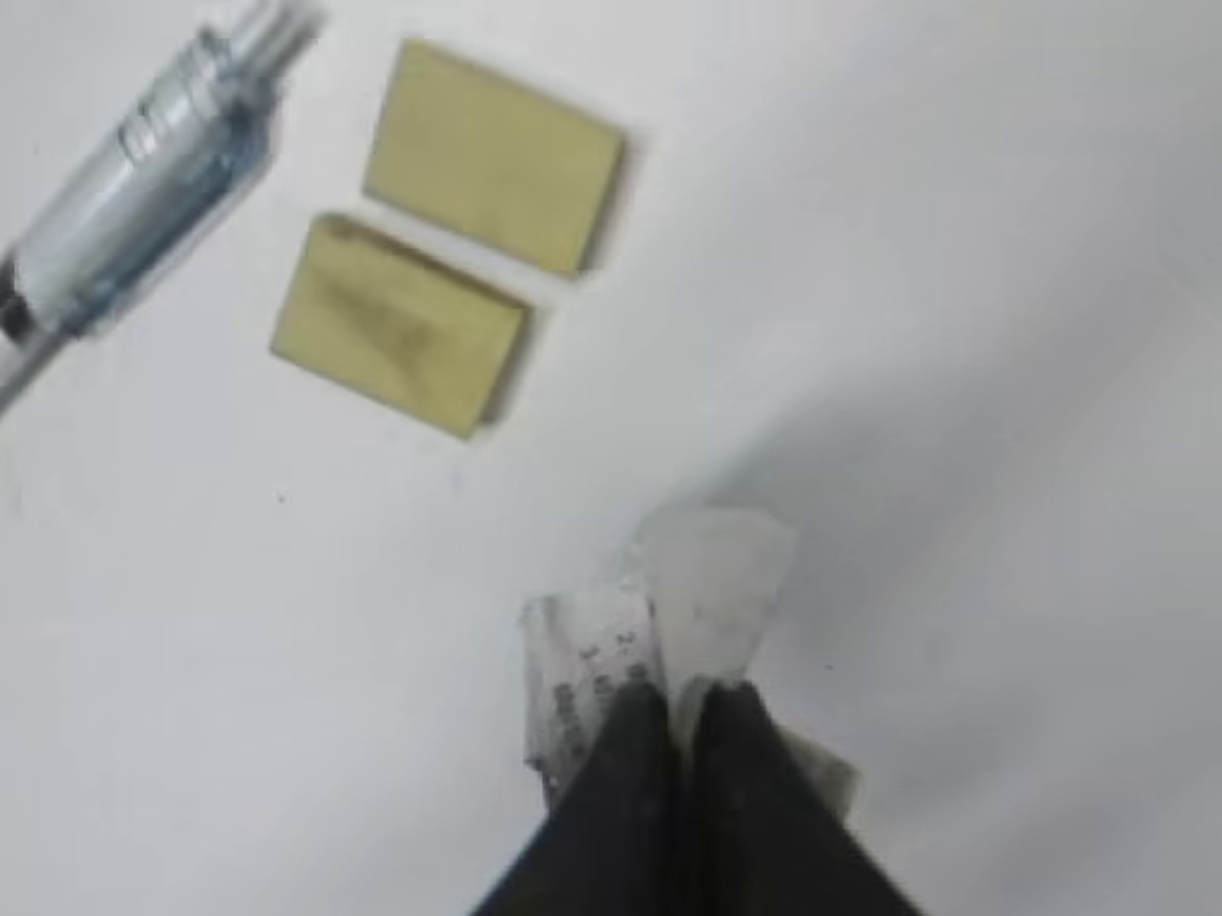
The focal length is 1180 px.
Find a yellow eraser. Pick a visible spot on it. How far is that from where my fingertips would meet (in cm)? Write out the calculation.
Where the fingertips would meet: pixel (687, 782), depth: about 12.1 cm
Yellow eraser: pixel (488, 157), depth: about 16.0 cm
Ahead = object depth - fingertip depth = 16.0 - 12.1 = 3.9 cm
Right of the fingertips: about -2.7 cm
Down from the fingertips: about -7.6 cm
Straight-line distance = sqrt(ahead^2 + right^2 + down^2) = sqrt(3.9^2 + (-2.7)^2 + (-7.6)^2) = 9.0 cm
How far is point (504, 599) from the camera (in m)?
0.198
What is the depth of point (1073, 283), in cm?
18.0
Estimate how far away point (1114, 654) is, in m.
0.204
